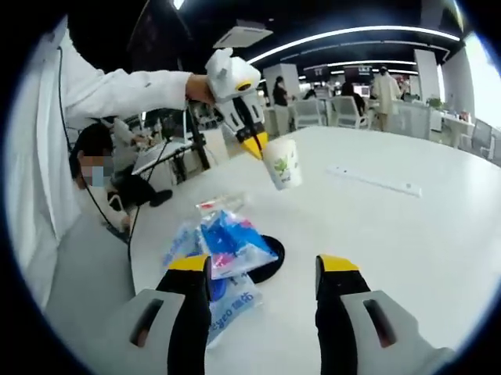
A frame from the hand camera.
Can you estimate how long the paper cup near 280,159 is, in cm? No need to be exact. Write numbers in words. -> Nine centimetres.
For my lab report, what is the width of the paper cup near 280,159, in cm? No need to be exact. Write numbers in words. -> Six centimetres.
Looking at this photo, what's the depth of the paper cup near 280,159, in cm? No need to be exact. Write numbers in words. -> Twenty-nine centimetres.
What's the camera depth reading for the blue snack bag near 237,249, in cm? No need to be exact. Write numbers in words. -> Twenty centimetres.
